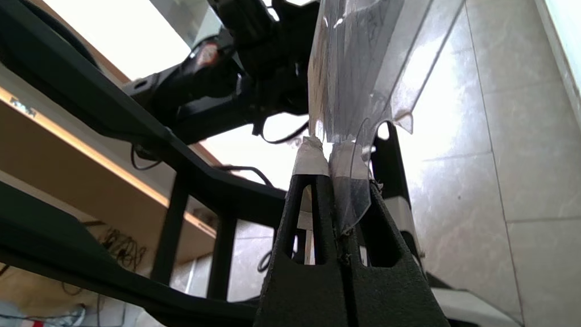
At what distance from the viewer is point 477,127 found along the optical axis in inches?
58.96

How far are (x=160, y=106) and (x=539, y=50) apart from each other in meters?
1.64

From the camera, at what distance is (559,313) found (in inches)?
41.38

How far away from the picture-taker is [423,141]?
1.58 m

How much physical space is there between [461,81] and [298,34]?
4.739ft

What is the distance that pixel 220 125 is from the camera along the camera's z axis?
1.847ft

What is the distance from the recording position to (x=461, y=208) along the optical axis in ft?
4.43

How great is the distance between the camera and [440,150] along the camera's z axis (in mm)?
1522

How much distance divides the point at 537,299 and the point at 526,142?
57.8 centimetres

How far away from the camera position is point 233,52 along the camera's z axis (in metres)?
0.49

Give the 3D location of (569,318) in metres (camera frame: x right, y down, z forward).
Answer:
(0.805, 0.447, 1.033)

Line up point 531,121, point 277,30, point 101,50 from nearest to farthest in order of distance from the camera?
1. point 277,30
2. point 101,50
3. point 531,121

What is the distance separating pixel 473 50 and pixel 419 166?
0.67m

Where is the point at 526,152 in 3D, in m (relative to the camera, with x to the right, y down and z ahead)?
(0.873, -0.040, 1.343)

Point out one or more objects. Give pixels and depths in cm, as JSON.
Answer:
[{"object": "pale tiled floor", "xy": [506, 176], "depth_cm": 133.6}]

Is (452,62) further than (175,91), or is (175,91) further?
(452,62)

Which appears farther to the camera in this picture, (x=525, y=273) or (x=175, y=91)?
(x=525, y=273)

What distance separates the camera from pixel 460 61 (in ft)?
5.67
